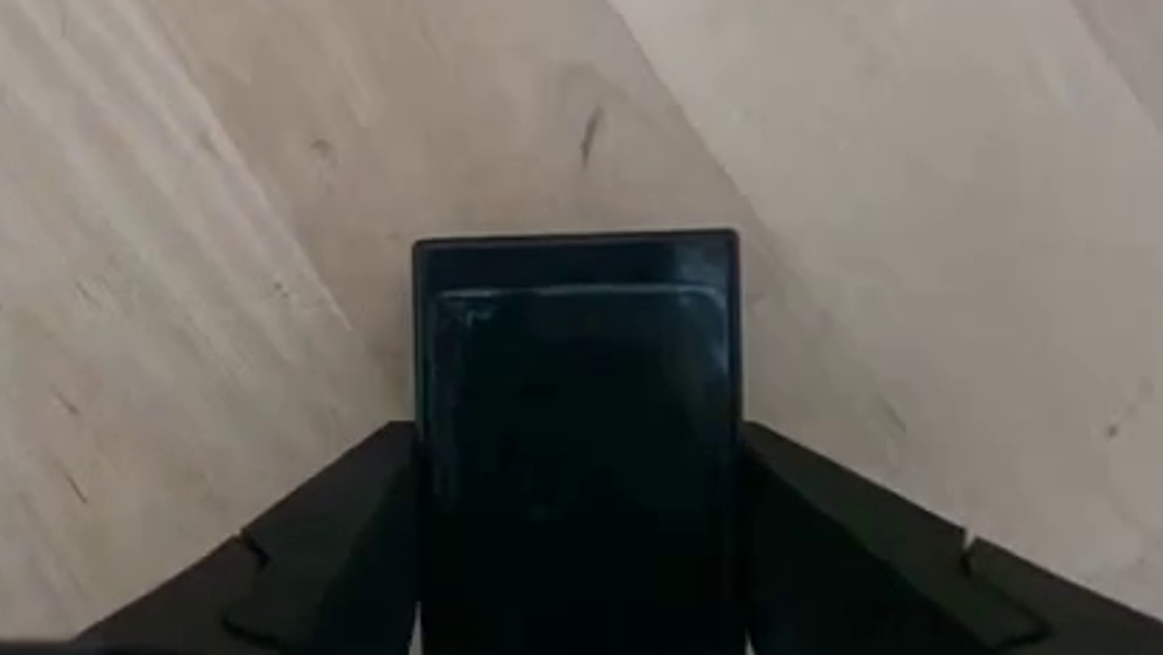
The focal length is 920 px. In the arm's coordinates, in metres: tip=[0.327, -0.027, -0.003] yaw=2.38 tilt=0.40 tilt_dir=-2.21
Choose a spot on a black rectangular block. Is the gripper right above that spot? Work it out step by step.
Black rectangular block: pixel (577, 498)
Spot straight below the gripper: (569, 455)
Error right in the picture ≈ 0.000 m
Error up in the picture ≈ -0.001 m
Picture right, in the arm's axes = (cos(yaw), sin(yaw)) = (cos(2.38), sin(2.38)) = (-0.724, 0.690)
Picture up, in the arm's axes = (-sin(yaw), cos(yaw)) = (-0.690, -0.724)
Move = error right * picture right + error up * picture up = 0.000 * (-0.724, 0.690) + (-0.001) * (-0.690, -0.724) = (0.001, 0.001) m
New position = tip + move = (0.327, -0.027) + (0.001, 0.001) = (0.328, -0.026) m
Distance to move = sqrt(0.001^2 + 0.001^2) = 0.001 m
Lined up (within 0.02 m)? 0.001 < 0.02, so yes
